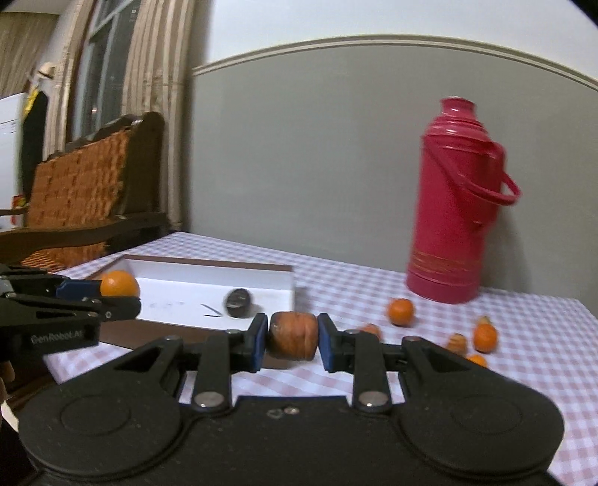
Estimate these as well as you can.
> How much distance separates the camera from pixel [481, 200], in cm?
37.0 centimeters
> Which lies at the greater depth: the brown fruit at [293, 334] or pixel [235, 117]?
Pixel [235, 117]
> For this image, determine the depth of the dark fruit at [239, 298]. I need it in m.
0.379 meters
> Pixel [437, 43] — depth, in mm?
437 millimeters
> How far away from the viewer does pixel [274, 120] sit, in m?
0.668 meters
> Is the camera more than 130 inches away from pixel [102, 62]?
No
